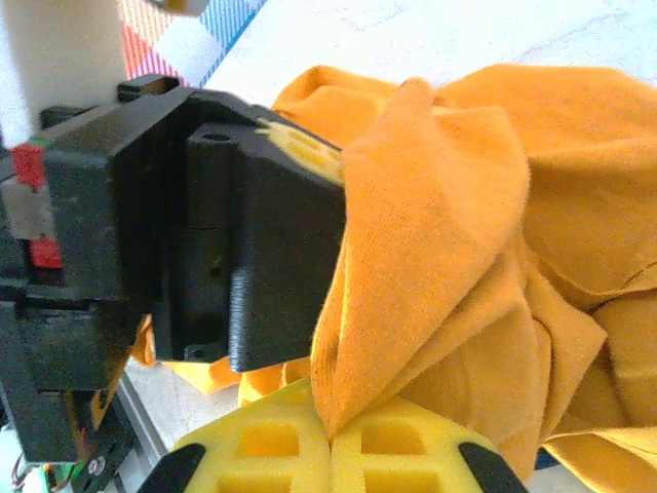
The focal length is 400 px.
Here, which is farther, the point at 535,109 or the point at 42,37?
the point at 535,109

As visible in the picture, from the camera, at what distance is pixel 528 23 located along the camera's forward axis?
0.310 m

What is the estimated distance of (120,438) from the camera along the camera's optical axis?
344mm

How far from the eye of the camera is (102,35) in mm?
91

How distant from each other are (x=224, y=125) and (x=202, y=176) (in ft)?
0.069

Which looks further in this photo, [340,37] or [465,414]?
[340,37]

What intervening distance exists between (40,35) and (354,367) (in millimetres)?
80

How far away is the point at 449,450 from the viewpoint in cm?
6.1

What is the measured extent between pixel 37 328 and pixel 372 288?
0.181 ft

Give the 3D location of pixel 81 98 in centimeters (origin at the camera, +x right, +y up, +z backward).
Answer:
(-5.2, 3.2, -8.6)

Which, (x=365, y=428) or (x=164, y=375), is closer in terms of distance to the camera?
(x=365, y=428)

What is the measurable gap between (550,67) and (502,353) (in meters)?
0.197

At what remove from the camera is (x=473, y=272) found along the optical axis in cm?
7.7

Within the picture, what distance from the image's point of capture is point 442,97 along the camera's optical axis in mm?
254

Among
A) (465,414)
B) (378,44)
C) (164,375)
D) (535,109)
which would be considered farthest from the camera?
(378,44)

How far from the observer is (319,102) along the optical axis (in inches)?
10.71

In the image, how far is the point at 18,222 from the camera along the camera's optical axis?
2.41 inches

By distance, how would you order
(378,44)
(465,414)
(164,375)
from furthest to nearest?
(378,44), (164,375), (465,414)

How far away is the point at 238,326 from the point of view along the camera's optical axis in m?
0.097

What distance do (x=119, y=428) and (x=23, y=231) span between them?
0.356 metres

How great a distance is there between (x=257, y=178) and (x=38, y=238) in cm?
3.8

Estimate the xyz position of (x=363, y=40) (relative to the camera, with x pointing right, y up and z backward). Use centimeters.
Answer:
(4.3, 22.2, -42.9)

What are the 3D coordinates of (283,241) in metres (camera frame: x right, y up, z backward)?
(-0.009, 0.001, -0.087)
